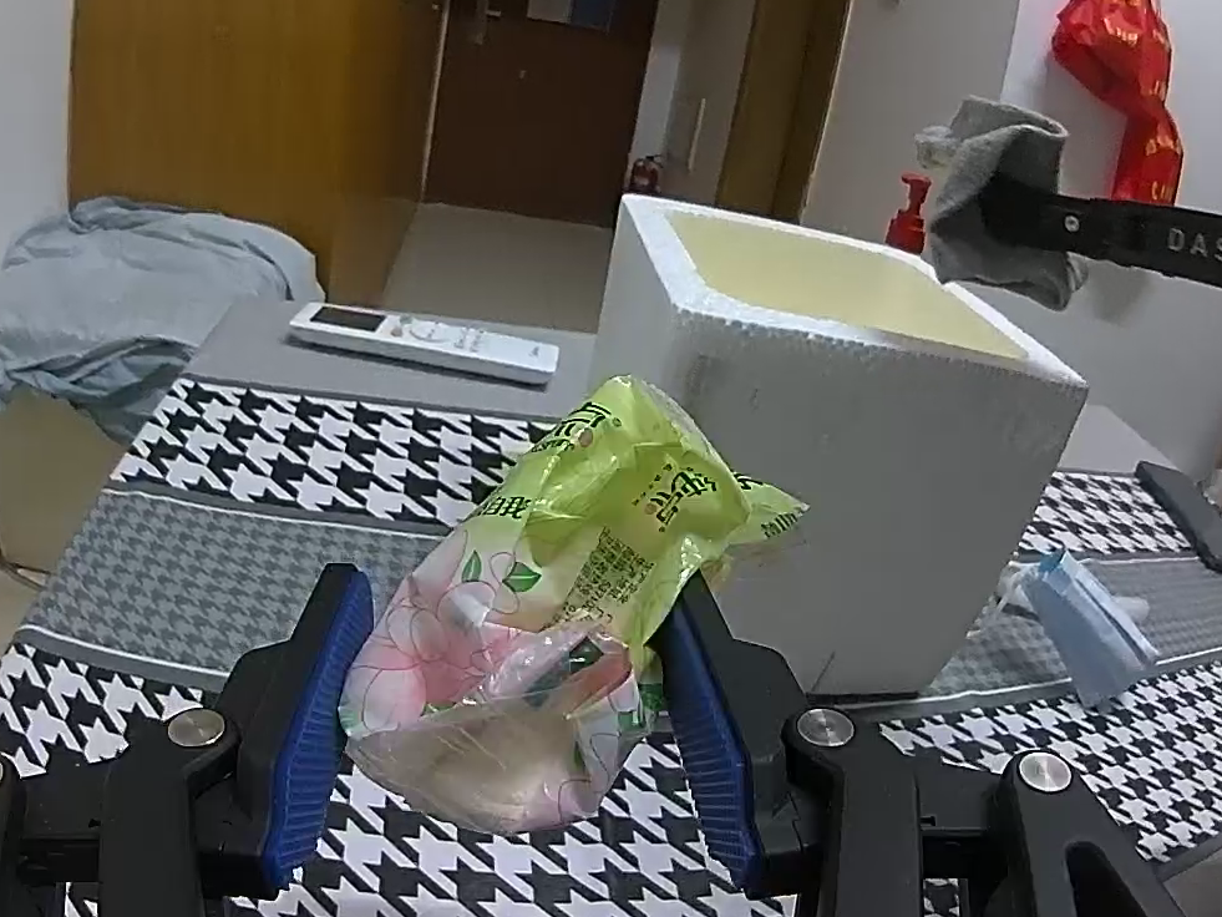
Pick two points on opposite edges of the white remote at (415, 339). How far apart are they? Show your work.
Physical size ≈ 19.2 cm
Edge pixels: (293, 318), (557, 365)
Size in the image = sqrt((557 - 293)^2 + (365 - 318)^2) = 268 px
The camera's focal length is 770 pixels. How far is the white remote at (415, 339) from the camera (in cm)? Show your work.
Distance from the camera = focal length * physical size / size in the image = 770 * 19.2 / 268 = 55.2 cm
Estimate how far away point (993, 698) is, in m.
0.298
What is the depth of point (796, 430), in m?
0.239
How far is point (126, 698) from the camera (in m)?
0.247
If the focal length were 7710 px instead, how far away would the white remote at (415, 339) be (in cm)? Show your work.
Distance from the camera = focal length * physical size / size in the image = 7710 * 19.2 / 268 = 552.4 cm
